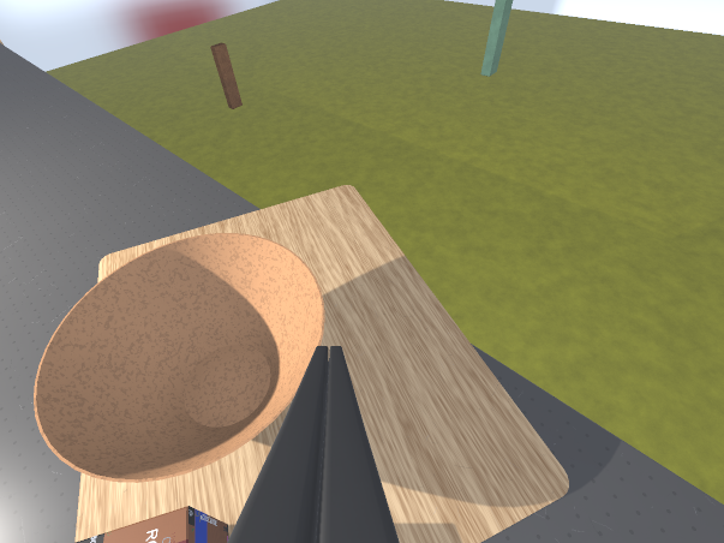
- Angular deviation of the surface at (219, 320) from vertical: 34°
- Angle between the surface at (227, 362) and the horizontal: 0°
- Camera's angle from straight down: 42°
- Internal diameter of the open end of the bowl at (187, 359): 0.172 meters
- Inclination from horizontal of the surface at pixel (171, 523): 0°
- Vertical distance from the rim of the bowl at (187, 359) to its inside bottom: 0.082 meters
